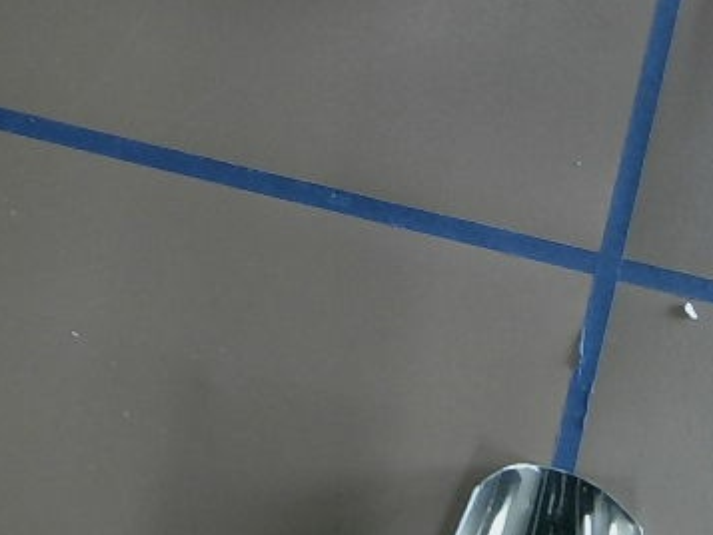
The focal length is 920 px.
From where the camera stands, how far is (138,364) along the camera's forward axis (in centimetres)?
40.3

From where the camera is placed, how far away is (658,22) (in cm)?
40.3

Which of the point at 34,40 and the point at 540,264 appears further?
the point at 34,40

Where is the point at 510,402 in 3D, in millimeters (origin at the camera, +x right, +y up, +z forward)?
(65, -57, 389)

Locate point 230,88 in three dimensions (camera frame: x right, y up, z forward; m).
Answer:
(-0.055, 0.079, 0.414)

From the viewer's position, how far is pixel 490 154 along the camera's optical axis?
0.402 metres

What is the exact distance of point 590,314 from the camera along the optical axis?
1.281 ft

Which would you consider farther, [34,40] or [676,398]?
[34,40]

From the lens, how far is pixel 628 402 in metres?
0.385

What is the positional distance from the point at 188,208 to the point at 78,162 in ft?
0.172

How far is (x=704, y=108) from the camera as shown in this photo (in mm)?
397

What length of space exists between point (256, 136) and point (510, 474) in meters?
0.181

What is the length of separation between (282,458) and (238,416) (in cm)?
2.6

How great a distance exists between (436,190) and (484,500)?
0.133 meters

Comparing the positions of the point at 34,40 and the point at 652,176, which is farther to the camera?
the point at 34,40

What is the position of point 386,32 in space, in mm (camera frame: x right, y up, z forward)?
(14, 105, 412)

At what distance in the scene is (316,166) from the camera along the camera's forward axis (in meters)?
0.407

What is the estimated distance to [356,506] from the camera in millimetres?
389

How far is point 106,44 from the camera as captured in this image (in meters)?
0.421

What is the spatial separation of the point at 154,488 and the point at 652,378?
215 mm

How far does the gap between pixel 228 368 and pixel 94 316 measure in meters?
0.062
